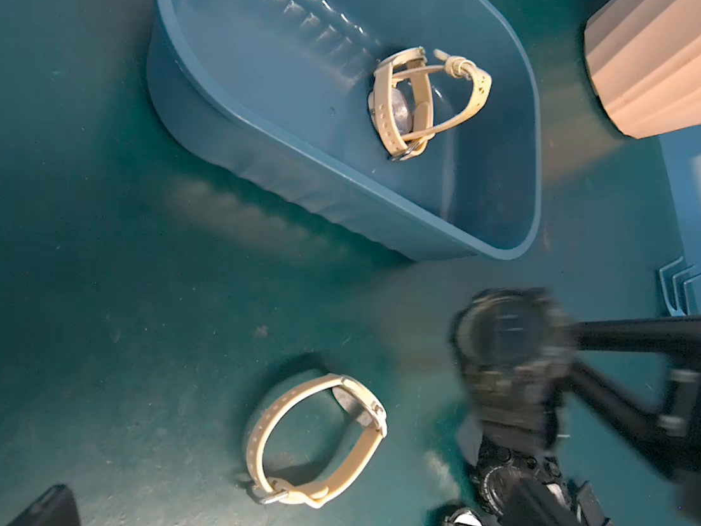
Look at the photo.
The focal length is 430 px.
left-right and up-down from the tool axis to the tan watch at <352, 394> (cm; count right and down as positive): 3.0, 7.5
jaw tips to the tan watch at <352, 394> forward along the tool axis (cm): 9.7
